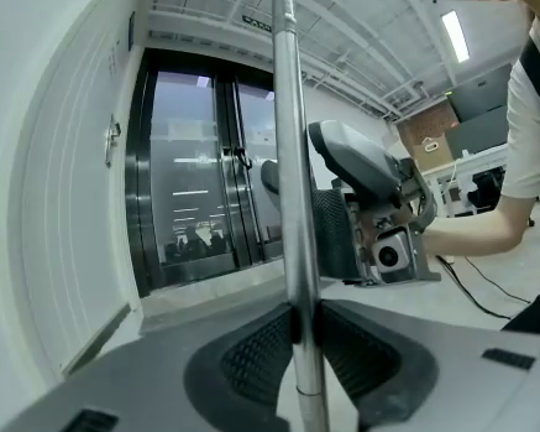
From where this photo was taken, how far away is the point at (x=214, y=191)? 1.77 m
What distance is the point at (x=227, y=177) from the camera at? 1.84 m
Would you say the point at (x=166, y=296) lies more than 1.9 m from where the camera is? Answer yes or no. no
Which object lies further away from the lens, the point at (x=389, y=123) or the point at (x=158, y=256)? the point at (x=389, y=123)
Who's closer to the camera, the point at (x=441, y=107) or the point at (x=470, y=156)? the point at (x=470, y=156)
